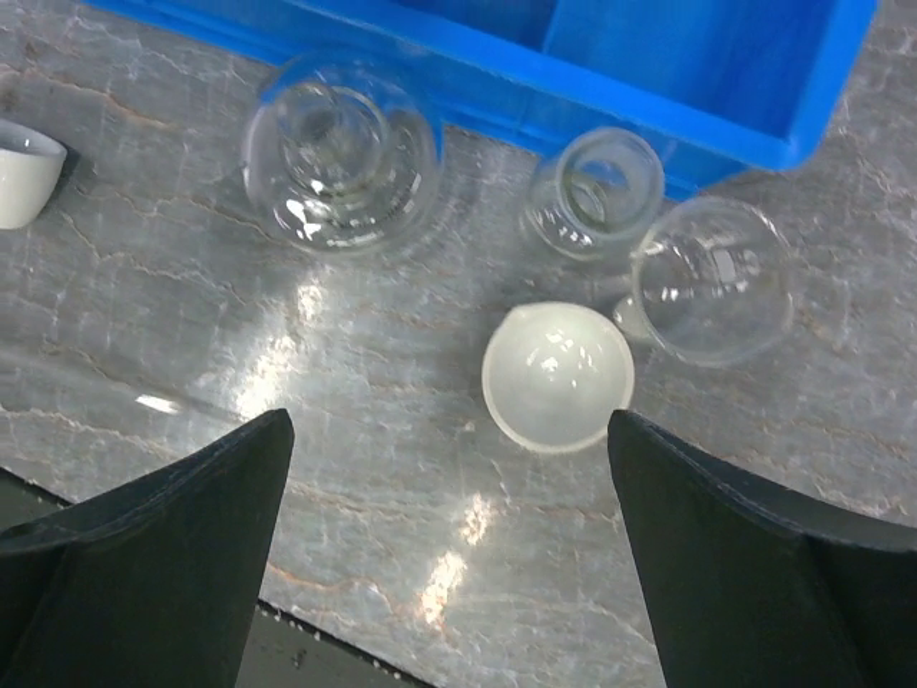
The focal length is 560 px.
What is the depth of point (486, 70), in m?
0.17
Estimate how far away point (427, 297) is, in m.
0.26
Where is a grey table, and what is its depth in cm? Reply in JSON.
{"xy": [360, 475], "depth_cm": 26.8}
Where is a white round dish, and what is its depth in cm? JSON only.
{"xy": [558, 379], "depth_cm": 24.9}
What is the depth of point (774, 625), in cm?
7.3
